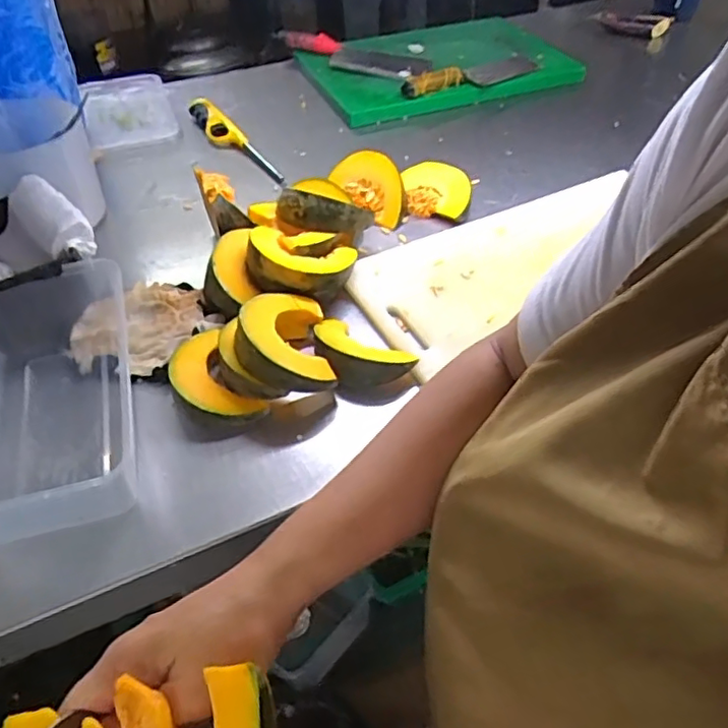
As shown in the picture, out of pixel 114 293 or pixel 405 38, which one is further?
pixel 405 38

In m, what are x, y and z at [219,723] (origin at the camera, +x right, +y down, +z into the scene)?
(-0.060, 0.148, 0.256)

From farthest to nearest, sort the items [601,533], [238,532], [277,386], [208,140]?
[208,140] > [277,386] > [238,532] > [601,533]

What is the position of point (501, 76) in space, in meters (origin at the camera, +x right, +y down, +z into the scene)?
(0.252, -0.526, 1.139)

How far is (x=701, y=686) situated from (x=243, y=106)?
1.15m

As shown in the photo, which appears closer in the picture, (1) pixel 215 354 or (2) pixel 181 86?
(1) pixel 215 354

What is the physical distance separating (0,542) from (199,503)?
0.16 m

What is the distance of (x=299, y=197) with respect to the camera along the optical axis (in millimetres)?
701

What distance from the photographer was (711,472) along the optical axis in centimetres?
17.5

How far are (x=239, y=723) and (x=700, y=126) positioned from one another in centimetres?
29.4

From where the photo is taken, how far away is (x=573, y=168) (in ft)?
2.98

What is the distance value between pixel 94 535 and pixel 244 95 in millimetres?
918

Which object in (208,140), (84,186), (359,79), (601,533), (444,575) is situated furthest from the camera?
(359,79)

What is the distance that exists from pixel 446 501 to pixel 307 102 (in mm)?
976

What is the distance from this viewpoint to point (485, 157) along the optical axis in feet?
3.13

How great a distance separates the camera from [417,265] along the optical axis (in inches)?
28.80

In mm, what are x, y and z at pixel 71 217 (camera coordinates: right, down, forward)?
(-306, -154, 652)

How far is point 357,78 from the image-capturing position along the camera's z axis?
1.15 meters

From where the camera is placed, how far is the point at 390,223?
814 mm

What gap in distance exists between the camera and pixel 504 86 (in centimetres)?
111.8

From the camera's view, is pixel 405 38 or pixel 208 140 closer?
pixel 208 140

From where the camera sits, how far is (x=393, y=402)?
1.974ft

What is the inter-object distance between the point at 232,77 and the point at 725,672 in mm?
1294
